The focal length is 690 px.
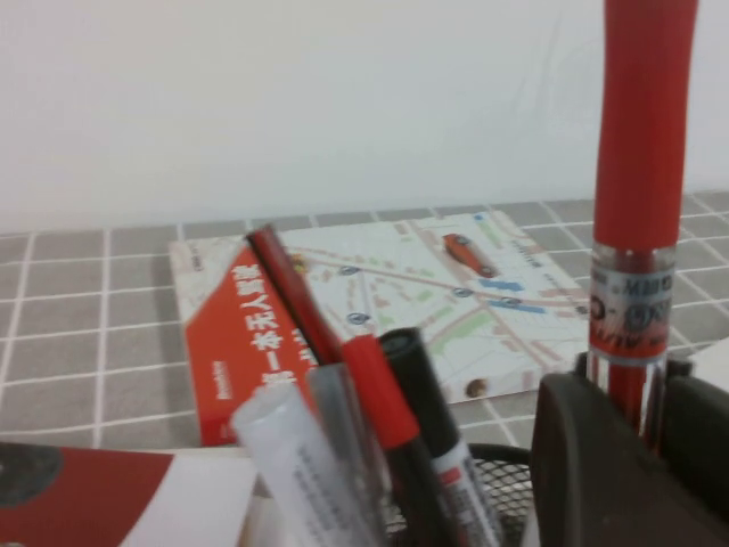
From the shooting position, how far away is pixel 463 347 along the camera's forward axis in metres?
0.376

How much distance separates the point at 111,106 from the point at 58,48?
0.046 meters

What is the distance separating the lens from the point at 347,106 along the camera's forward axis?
0.498m

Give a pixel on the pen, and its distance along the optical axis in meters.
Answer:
[638,171], 0.092 meters

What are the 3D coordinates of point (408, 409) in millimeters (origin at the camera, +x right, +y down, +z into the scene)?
(12, 30, 161)

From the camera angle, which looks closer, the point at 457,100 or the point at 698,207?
the point at 457,100

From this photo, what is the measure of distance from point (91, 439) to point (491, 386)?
198mm

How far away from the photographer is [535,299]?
41.9cm

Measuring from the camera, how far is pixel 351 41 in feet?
1.550

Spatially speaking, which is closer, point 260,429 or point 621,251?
point 621,251

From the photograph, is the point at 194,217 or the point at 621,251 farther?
the point at 194,217

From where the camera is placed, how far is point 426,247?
0.468 meters

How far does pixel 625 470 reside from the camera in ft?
0.267

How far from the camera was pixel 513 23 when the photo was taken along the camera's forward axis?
493 mm

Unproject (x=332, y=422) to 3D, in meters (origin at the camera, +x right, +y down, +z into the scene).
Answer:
(-0.006, 0.031, 0.156)

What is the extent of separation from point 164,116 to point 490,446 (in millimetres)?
359

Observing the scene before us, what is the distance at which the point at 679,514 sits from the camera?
0.233 feet

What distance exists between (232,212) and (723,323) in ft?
1.131
